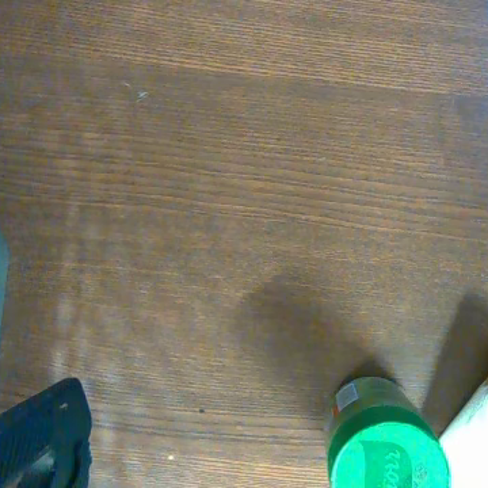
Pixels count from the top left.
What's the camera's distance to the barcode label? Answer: 29.1 cm.
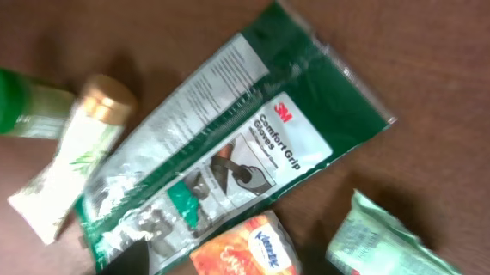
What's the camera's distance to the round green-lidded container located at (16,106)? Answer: 26.7 cm.
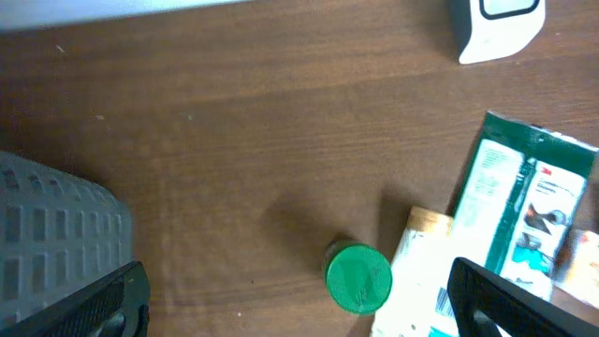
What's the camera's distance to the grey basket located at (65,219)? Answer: 25.7 cm.
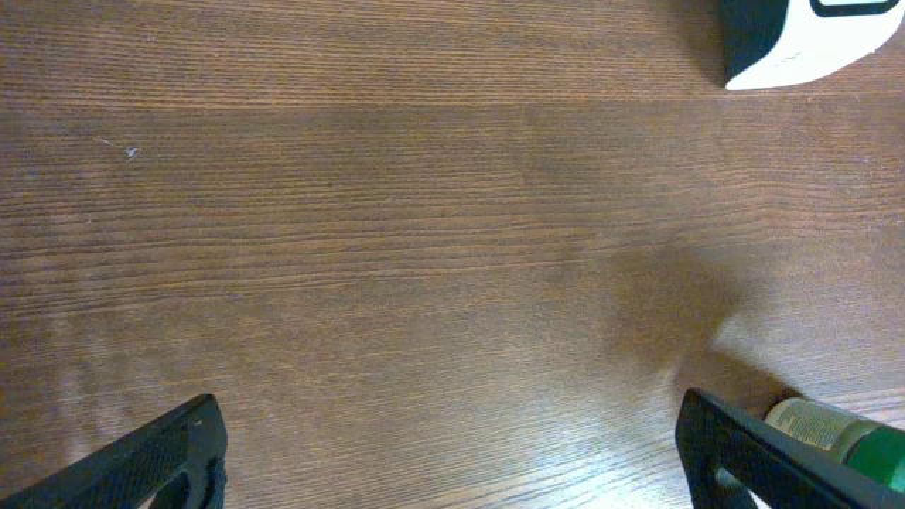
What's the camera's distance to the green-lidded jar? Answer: 27.7 cm.
